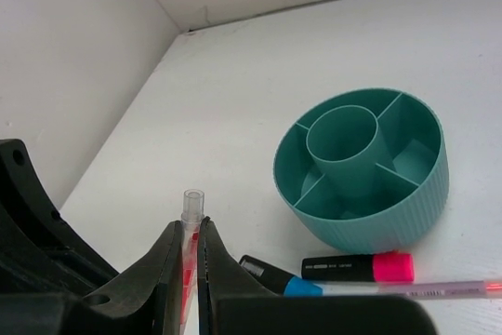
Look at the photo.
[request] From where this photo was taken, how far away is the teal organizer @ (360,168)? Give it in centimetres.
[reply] 30.5 centimetres
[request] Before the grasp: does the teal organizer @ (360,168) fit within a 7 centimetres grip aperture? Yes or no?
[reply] no
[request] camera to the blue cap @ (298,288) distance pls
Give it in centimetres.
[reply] 36.9 centimetres
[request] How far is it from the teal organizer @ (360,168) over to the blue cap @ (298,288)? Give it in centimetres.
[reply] 13.8 centimetres
